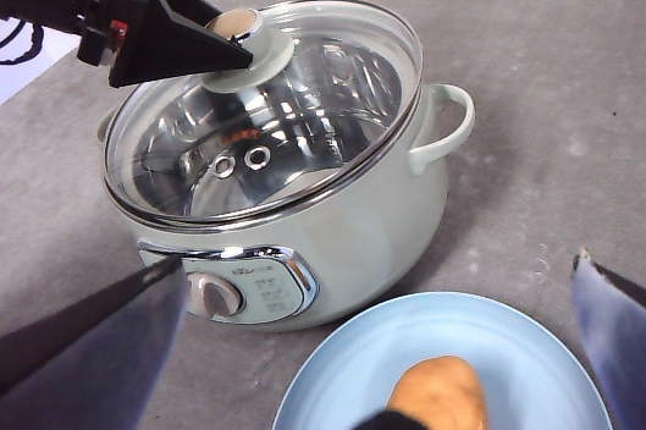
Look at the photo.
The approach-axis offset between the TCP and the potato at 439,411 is 11.2 centimeters.
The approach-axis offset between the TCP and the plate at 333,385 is 17.7 centimeters.
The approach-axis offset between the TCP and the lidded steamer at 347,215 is 19.0 centimeters.
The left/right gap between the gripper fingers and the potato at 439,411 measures 3.1 centimeters to the right.
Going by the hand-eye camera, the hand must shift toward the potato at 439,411 down.
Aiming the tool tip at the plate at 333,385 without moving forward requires 3.1 centimeters to the left and 20.1 centimeters down.
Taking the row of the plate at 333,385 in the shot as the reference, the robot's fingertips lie above it.
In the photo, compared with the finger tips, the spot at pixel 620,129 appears higher.
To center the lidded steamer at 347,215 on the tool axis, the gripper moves 2.0 centimeters to the left and 8.1 centimeters down.
